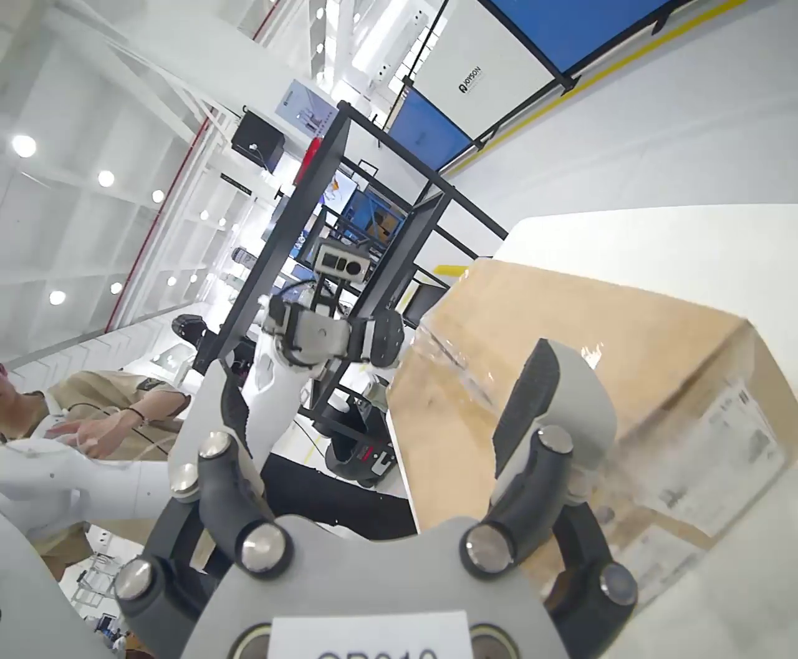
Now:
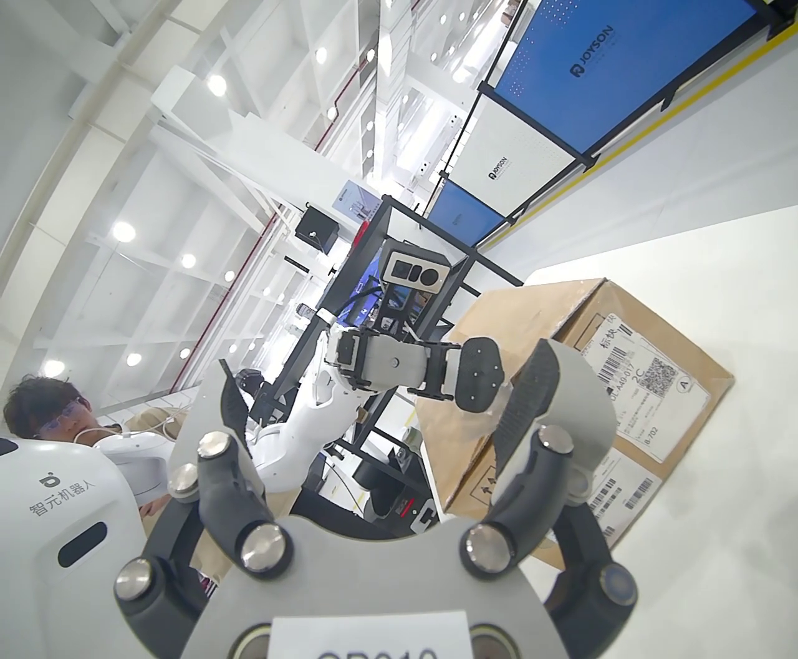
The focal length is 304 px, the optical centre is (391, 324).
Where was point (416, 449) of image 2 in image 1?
[378, 404]
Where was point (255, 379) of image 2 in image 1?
[196, 326]
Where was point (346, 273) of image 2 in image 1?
[295, 205]
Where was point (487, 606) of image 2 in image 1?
on the gripper
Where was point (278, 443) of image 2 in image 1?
hidden
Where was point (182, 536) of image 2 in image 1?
on the gripper
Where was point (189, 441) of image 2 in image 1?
on the gripper
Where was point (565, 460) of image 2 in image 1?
on the gripper
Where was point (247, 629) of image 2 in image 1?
on the gripper
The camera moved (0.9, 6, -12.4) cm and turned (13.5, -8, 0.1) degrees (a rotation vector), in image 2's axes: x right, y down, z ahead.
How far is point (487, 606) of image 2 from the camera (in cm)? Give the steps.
Same point in image 1: it moves with the camera, so can't triangulate
Depth ≈ 5.2 cm
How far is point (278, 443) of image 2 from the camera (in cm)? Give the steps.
Same point in image 1: hidden, so can't triangulate
Depth ≈ 48.8 cm
